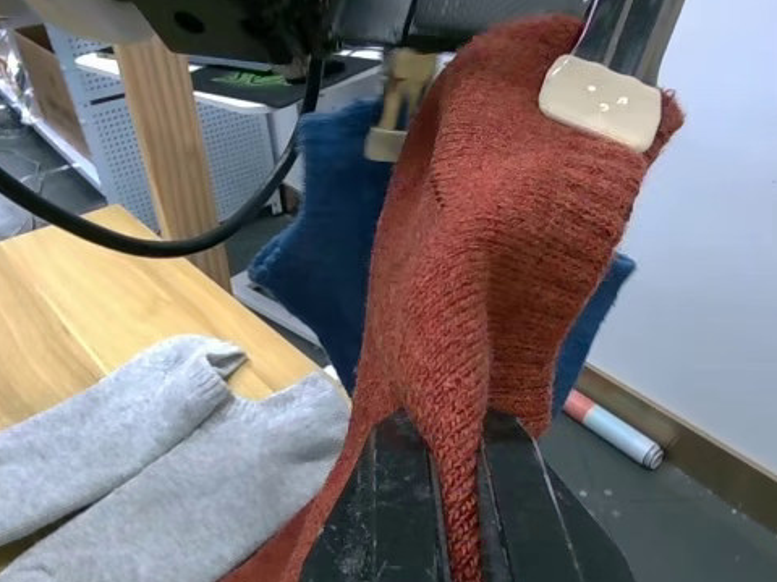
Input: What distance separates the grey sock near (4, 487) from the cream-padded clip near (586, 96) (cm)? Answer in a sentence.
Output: The segment joining the grey sock near (4, 487) and the cream-padded clip near (586, 96) has a length of 32.9cm.
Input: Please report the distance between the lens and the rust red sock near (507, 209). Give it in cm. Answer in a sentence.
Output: From where the picture was taken, the rust red sock near (507, 209) is about 9.6cm away.
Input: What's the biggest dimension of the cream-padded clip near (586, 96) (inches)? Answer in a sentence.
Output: Measured along its longest side, the cream-padded clip near (586, 96) is about 0.8in.
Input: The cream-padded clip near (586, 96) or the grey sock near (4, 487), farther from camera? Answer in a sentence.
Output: Comparing how far the cream-padded clip near (586, 96) and the grey sock near (4, 487) are from the camera, the farther is the grey sock.
